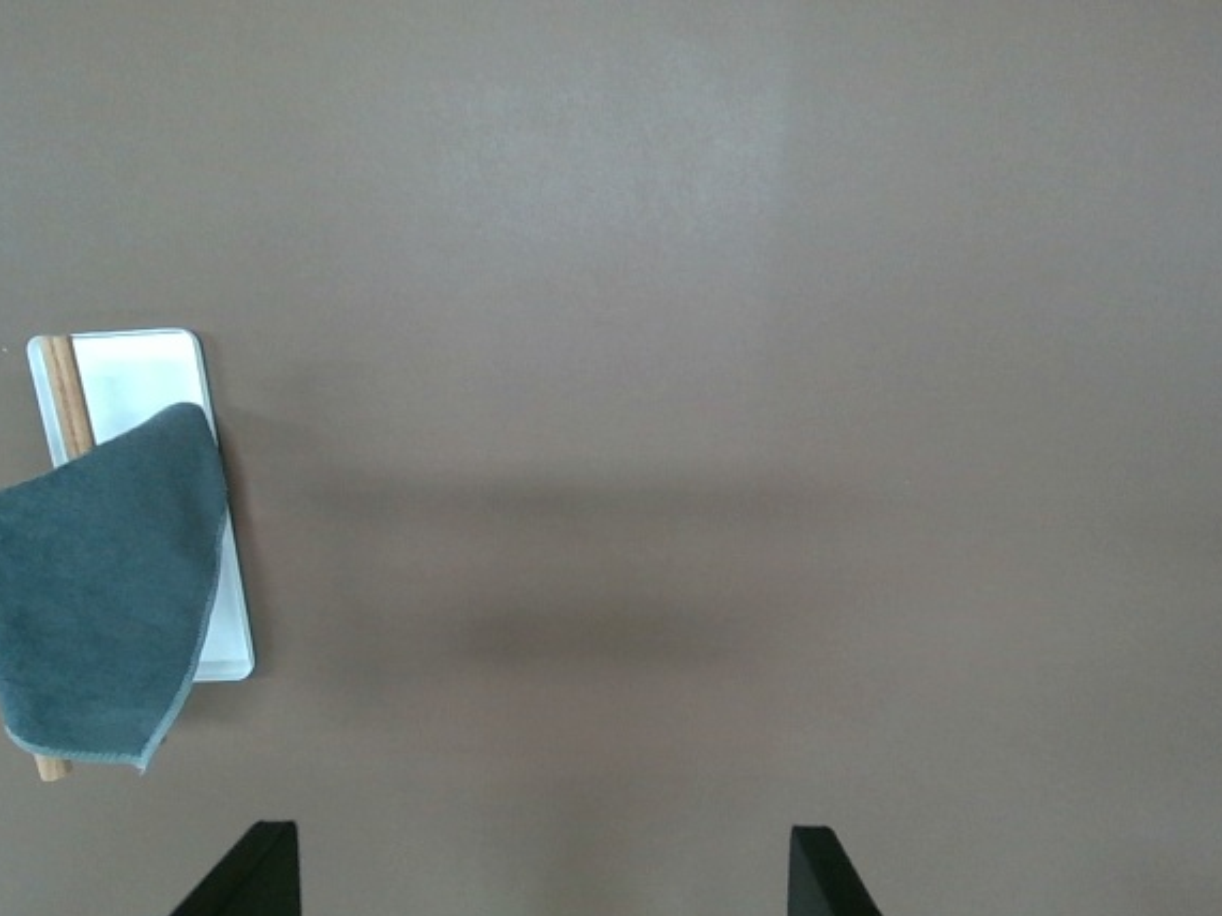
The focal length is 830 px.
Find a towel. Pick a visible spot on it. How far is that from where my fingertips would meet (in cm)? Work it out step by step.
Where the fingertips would meet: at (549, 836), depth ≈ 16.4 cm
Towel: at (88, 561), depth ≈ 44.3 cm
Forward = object depth - fingertip depth = 44.3 - 16.4 = 27.9 cm
Right of the fingertips ≈ -26.6 cm
Down from the fingertips ≈ -4.1 cm
Distance = √(forward² + right² + down²) = √(27.9² + (-26.6)² + (-4.1)²) = 38.8 cm
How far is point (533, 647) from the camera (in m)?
0.580
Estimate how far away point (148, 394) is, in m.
0.530
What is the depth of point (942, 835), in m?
0.625
